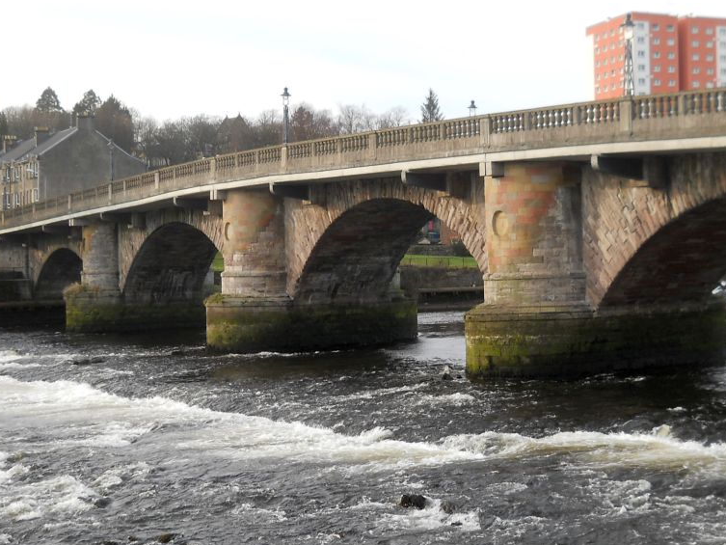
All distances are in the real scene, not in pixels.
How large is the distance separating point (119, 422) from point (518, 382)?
8955 mm

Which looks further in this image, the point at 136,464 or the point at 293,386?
the point at 293,386

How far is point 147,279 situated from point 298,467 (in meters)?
35.8

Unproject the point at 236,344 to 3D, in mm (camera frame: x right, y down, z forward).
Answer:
(-4182, 2396, 38124)

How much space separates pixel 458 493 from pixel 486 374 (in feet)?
33.8

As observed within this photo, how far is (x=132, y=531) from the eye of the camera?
15.8 m

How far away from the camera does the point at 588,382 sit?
25.7m

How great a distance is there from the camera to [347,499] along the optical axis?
16876 millimetres

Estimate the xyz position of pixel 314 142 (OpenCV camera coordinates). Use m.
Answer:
(-1.47, -3.96, 34.95)

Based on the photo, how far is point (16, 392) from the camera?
3148 cm

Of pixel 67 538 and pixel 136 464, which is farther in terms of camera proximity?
pixel 136 464

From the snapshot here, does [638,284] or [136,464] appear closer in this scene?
[136,464]

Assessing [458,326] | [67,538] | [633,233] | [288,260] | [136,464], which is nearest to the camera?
[67,538]

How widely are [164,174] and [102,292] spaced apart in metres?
9.70

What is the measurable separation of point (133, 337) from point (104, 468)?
30.4m

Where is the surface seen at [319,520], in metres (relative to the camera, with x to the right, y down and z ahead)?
(-0.60, 3.41, 15.83)

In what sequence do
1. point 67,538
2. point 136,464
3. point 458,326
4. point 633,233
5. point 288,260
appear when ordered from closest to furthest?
point 67,538 → point 136,464 → point 633,233 → point 288,260 → point 458,326

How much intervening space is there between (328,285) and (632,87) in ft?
53.7

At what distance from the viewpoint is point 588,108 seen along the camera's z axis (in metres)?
25.2

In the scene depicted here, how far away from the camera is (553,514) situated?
15.4 meters

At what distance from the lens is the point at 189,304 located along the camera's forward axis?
180 ft

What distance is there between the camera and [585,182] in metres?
27.1

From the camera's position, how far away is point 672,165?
24366 mm
